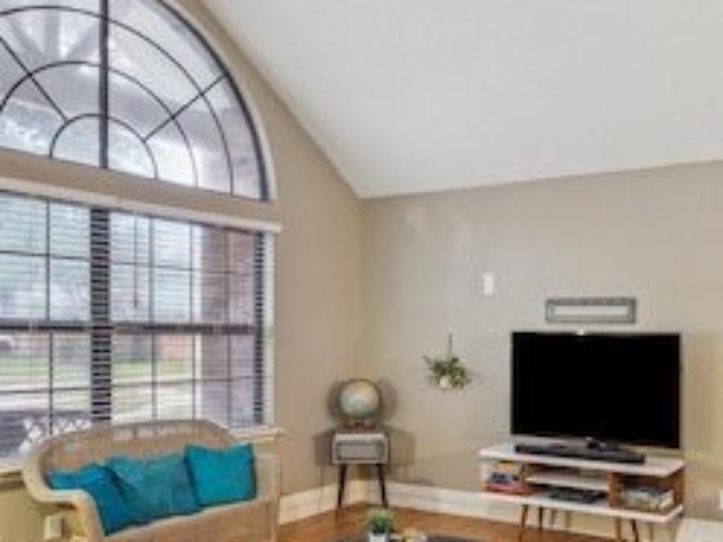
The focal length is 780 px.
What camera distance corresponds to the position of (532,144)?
515 centimetres

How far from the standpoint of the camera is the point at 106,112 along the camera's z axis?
16.3 ft

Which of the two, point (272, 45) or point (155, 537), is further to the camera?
point (272, 45)

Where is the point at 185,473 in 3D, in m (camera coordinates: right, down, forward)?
(-0.93, 1.13, 4.45)

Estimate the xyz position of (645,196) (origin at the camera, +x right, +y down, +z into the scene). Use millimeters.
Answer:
(1847, -479, 4870)

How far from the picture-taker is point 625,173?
498cm

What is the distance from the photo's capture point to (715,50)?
3.97 metres

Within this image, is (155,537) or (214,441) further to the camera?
(214,441)

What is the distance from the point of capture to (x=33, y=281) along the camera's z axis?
4.55 m

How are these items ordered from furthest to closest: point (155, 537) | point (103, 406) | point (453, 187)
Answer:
point (453, 187)
point (103, 406)
point (155, 537)

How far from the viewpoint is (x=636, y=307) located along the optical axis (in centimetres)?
481

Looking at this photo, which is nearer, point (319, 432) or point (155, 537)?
point (155, 537)

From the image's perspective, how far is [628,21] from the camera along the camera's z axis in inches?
160

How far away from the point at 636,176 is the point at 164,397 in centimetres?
331

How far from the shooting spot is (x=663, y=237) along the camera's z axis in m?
4.76

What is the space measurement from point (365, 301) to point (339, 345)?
437 millimetres

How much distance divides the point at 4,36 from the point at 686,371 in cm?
416

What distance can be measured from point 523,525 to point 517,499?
278mm

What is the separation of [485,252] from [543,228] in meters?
0.49

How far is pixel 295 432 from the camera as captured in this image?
574 centimetres

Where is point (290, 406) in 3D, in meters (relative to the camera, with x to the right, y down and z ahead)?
(-0.47, 0.99, 5.71)

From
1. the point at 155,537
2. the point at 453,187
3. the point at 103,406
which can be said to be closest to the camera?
the point at 155,537

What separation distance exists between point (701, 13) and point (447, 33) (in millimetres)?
1447
